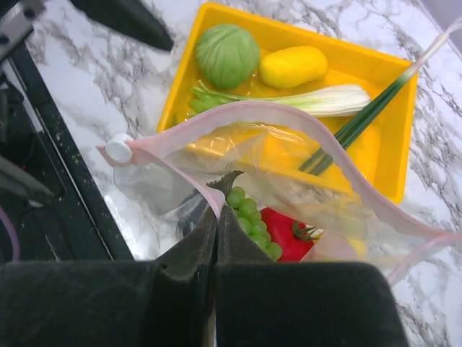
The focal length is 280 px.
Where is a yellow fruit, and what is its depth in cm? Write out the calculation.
Pixel: (292, 66)
Edge pixels: (259, 77), (324, 57)
Apparent size = sqrt((324 - 259)^2 + (77 - 57)^2) = 68 px
Real size: about 11.2 cm
Distance from the camera = focal length * real size / apparent size = 280 * 11.2 / 68 = 46.1 cm
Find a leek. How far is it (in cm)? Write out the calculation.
Pixel: (342, 100)
Edge pixels: (196, 96), (370, 101)
Apparent size = sqrt((370 - 196)^2 + (101 - 96)^2) = 174 px
Real size: about 28.2 cm
Distance from the camera = focal length * real size / apparent size = 280 * 28.2 / 174 = 45.4 cm
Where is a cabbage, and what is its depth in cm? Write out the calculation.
Pixel: (227, 48)
Edge pixels: (207, 30), (246, 79)
Apparent size = sqrt((246 - 207)^2 + (79 - 30)^2) = 63 px
Real size: about 9.1 cm
Distance from the camera = focal length * real size / apparent size = 280 * 9.1 / 63 = 40.4 cm
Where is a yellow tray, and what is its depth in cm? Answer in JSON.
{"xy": [379, 152], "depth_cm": 48.5}
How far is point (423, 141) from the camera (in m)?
0.505
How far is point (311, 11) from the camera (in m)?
0.541
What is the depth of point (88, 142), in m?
0.450
